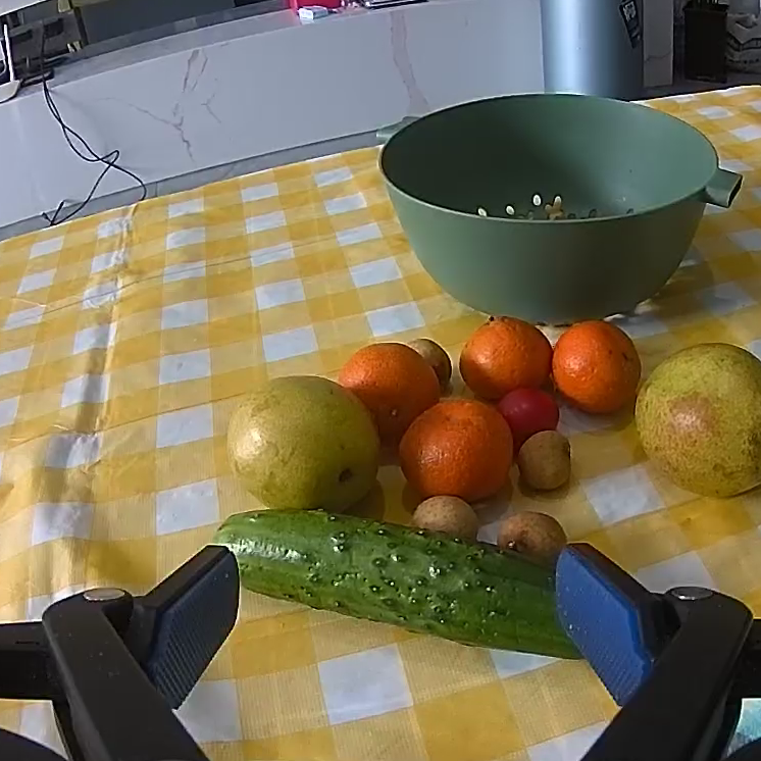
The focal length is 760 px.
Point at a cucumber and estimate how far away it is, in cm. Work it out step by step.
Pixel: (412, 578)
Opposite edges: (390, 622), (412, 527)
Apparent span = √((412 - 390)² + (622 - 527)²) = 98 px
Physical span ≈ 3.5 cm
Distance = focal length × physical span / apparent span = 760 × 3.5 / 98 = 27.1 cm
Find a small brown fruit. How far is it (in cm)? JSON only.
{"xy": [543, 459], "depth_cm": 31.7}
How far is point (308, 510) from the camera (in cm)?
29.9
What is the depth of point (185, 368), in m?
0.43
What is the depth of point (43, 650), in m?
0.09
